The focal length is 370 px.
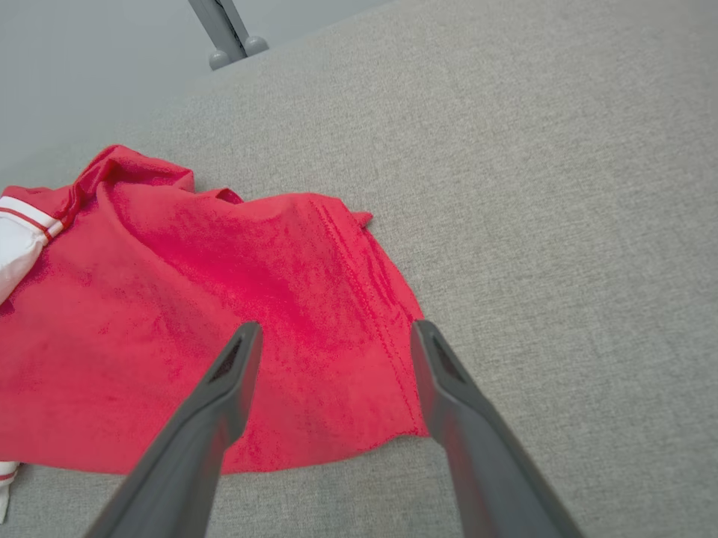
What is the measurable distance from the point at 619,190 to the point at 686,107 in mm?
71

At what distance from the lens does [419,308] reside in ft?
0.622

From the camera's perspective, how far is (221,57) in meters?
0.661

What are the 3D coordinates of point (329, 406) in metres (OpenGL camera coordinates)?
(-0.013, -0.062, -0.162)

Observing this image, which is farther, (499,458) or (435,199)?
(435,199)

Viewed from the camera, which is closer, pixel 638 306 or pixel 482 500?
pixel 482 500

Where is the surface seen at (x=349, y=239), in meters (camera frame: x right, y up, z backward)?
(-0.005, 0.016, -0.200)

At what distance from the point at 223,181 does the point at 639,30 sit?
0.297m

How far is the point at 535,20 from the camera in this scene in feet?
0.932

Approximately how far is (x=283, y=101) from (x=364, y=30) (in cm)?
10.1

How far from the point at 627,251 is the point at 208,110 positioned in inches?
12.92

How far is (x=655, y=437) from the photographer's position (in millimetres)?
149

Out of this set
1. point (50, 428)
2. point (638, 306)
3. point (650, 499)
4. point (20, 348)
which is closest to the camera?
point (650, 499)

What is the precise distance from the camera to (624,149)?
0.212 meters

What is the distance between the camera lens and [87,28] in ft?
1.911

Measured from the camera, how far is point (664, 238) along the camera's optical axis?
183 millimetres

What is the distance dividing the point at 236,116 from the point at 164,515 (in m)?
0.314

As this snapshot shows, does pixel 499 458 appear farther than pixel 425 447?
No

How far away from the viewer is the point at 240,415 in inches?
3.17

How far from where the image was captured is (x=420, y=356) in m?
0.096

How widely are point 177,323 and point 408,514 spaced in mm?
153

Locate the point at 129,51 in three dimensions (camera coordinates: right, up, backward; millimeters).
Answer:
(-395, 376, -623)

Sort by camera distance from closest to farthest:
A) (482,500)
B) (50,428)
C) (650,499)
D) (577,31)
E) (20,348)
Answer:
(482,500) → (650,499) → (50,428) → (20,348) → (577,31)
